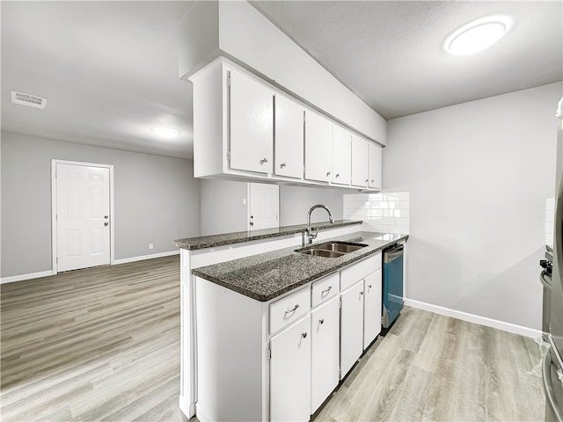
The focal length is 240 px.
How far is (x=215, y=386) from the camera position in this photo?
4.52ft

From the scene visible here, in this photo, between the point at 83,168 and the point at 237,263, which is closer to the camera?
the point at 237,263

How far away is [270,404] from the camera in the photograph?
1145 millimetres

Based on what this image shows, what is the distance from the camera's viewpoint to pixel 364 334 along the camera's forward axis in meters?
2.01

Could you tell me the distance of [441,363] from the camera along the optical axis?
1.97 metres

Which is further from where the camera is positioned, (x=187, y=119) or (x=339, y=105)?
(x=187, y=119)

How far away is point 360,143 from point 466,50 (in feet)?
3.88

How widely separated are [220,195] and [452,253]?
4.76 meters

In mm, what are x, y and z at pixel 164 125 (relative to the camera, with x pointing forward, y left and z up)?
(3584, 1765, 1289)

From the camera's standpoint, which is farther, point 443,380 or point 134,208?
point 134,208

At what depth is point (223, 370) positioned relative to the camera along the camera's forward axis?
4.36 ft

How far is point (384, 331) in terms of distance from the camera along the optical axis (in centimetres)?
241

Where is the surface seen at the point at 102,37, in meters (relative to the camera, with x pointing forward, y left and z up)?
(1.70, 1.28, 1.24)

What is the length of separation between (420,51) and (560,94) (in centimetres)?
157

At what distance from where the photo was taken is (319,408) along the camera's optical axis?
1.52 meters

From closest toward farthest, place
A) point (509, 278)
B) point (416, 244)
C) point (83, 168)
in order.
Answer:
point (509, 278) < point (416, 244) < point (83, 168)

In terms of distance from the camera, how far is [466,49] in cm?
174

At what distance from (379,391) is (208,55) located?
2.44 metres

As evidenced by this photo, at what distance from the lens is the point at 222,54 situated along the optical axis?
1.32 m

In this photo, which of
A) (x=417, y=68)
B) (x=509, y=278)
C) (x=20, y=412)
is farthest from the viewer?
(x=509, y=278)

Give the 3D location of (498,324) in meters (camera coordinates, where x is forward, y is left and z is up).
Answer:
(2.52, -2.29, -1.20)

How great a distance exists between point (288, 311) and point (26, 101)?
3.68 meters

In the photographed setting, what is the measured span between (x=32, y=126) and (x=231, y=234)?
3.90 metres
